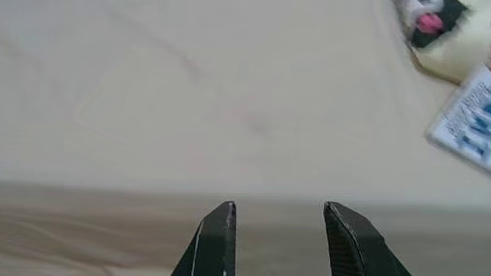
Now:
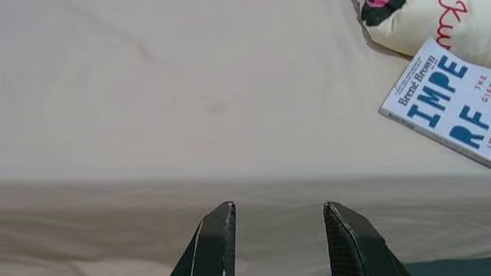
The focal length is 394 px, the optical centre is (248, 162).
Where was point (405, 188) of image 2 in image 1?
[453, 221]
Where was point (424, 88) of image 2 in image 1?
[476, 118]
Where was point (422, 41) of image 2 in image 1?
[471, 66]
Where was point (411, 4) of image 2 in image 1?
[465, 31]
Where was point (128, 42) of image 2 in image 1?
[177, 54]
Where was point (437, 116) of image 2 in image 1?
[489, 149]
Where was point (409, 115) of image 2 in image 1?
[459, 146]
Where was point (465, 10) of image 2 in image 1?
out of view
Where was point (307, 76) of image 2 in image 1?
[354, 98]
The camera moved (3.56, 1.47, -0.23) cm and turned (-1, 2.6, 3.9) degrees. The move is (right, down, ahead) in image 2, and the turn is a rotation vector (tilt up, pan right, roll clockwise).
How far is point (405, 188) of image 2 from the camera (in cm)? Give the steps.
Same point in image 1: (453, 221)
Lens distortion: small
With the camera's turn undone = (453, 221) rotated by (1, -2.6, -3.9) degrees = (434, 200)
Shift in x = 434 - 405 = 29 px
Pixels from centre = 434 - 248 = 186 px
Depth = (focal length × move right - pixels from centre × move ahead) / shift = (394 × 3.56 - 186 × (-0.23)) / 29 = (1402.64 - (-42.78)) / 29 = 1445.42 / 29 = 49.8 cm
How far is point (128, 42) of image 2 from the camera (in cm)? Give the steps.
Same point in image 1: (177, 54)
Lens distortion: small
With the camera's turn undone = (177, 54) rotated by (1, -2.6, -3.9) degrees = (150, 51)
Shift in x = 150 - 128 = 22 px
Pixels from centre = 150 - 248 = -98 px
Depth = (focal length × move right - pixels from centre × move ahead) / shift = (394 × 3.56 - (-98) × (-0.23)) / 22 = (1402.64 - 22.54) / 22 = 1380.1 / 22 = 62.7 cm
